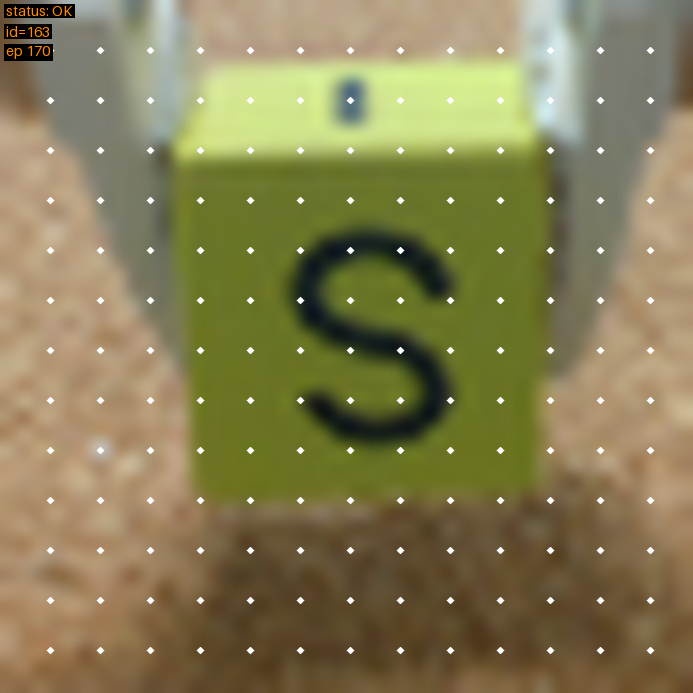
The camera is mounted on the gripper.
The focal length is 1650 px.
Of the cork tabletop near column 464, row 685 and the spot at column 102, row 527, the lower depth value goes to the cork tabletop near column 464, row 685.
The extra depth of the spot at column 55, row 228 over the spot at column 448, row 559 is 0.10 m.
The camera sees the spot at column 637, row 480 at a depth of 0.19 m.
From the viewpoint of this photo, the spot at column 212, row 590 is 0.18 m away.
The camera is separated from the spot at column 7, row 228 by 0.29 m.
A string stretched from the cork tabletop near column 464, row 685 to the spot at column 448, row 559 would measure 0.02 m.
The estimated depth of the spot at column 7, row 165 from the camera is 0.32 m.
